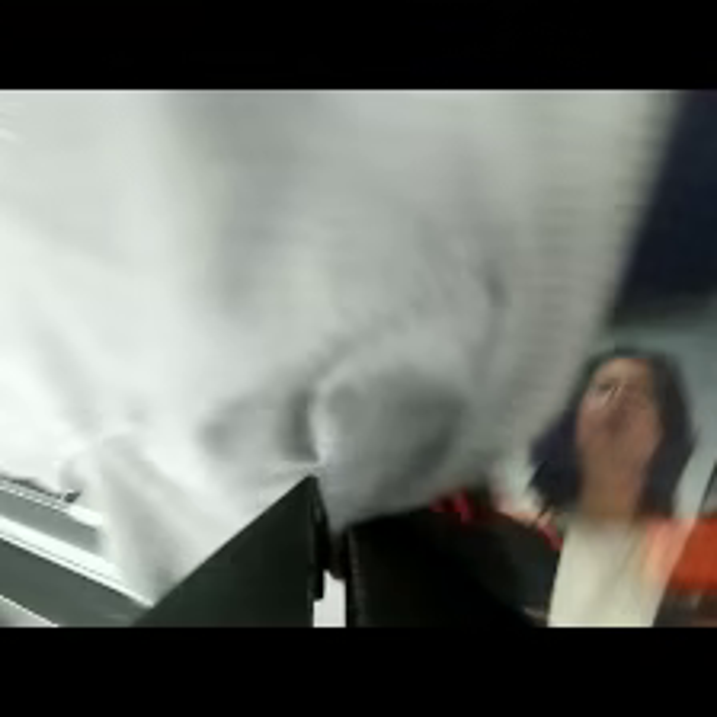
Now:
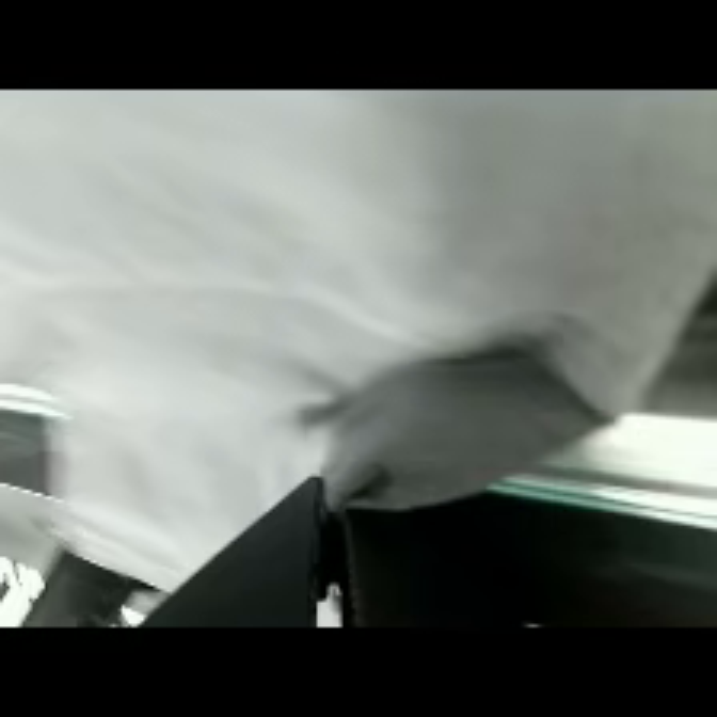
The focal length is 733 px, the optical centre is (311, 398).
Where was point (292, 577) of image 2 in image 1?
on the gripper
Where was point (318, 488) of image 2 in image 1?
on the gripper
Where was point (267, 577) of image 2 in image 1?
on the gripper
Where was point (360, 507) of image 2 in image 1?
on the gripper
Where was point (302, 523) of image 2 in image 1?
on the gripper
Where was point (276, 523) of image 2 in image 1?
on the gripper
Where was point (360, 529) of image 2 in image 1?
on the gripper
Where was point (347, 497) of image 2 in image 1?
on the gripper
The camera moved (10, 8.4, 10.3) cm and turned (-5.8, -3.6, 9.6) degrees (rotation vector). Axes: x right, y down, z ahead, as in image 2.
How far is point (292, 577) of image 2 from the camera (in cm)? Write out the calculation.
Match in image 1: it moves with the camera, so can't triangulate
Depth by eye: about 11.3 cm
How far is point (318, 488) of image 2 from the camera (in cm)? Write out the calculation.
Match in image 1: it moves with the camera, so can't triangulate
Depth by eye: about 15.7 cm
